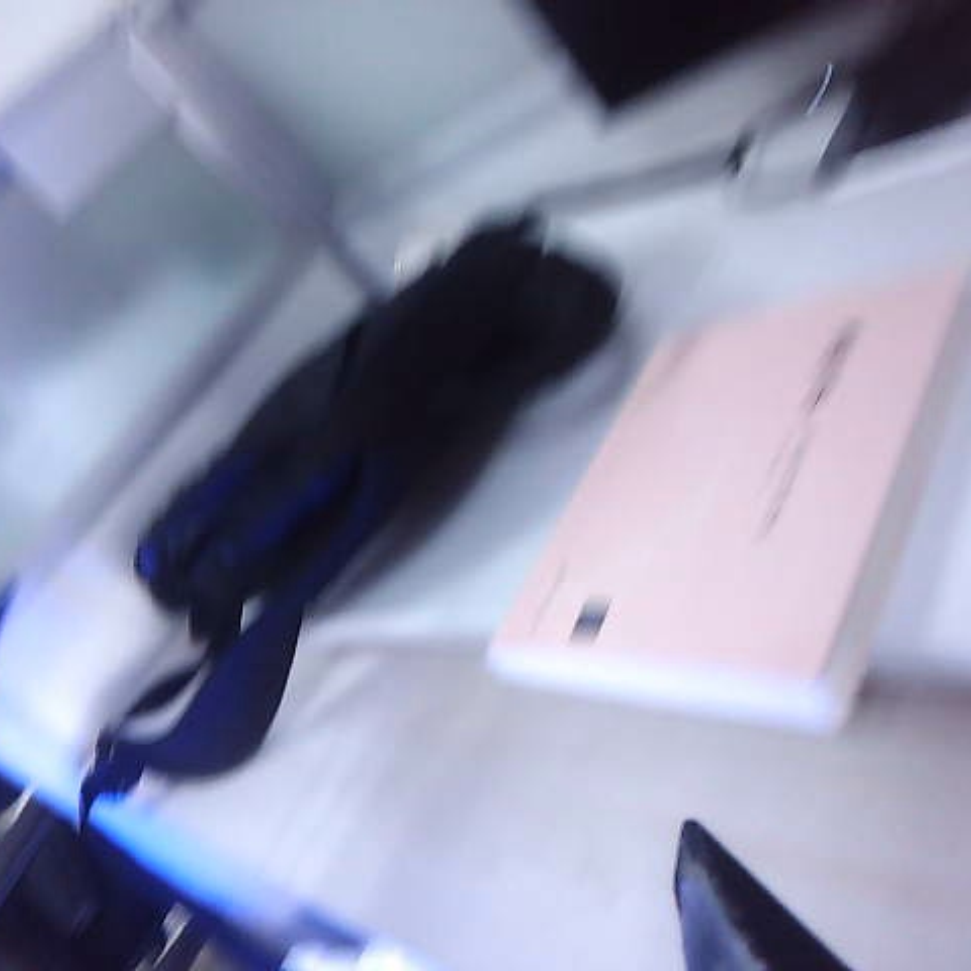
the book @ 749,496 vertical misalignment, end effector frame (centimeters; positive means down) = 12.1
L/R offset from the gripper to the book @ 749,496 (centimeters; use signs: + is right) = 14.5
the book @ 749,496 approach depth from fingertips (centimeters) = 26.1
